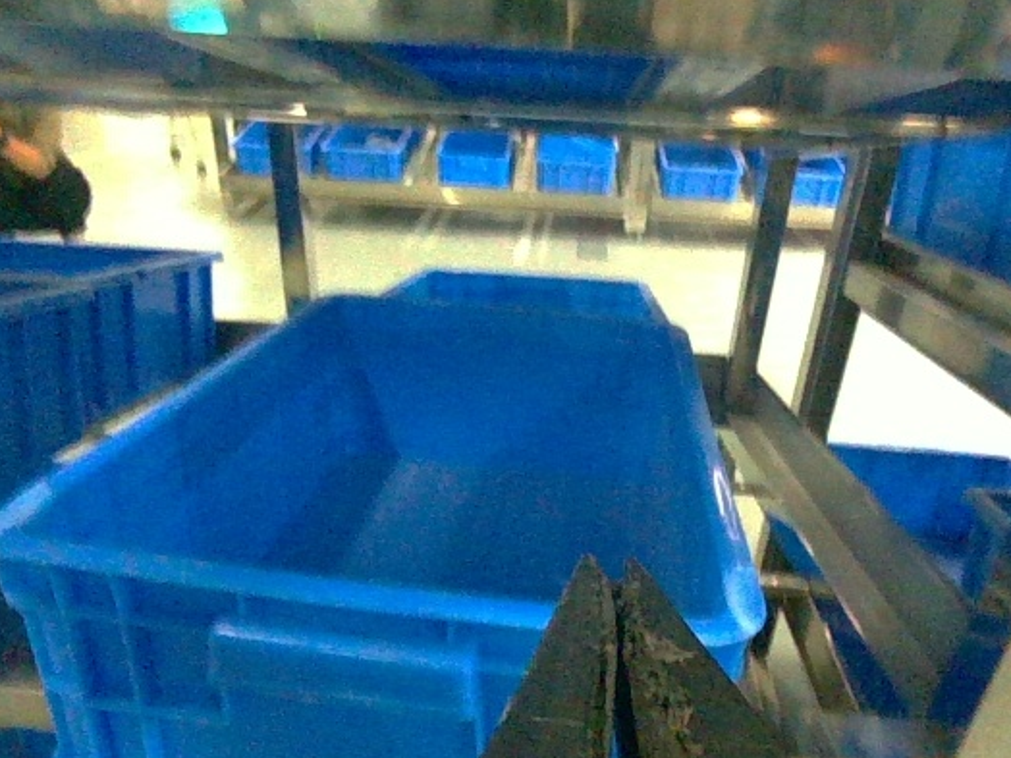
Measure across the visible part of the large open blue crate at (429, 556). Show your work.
Real span ≈ 34.0 cm
Opposite edges: (39, 669), (725, 471)
Apparent span = √((725 − 39)² + (669 − 471)²) = 714 px
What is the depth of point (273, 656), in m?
0.301
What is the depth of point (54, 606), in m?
0.321
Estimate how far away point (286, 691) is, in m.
0.310
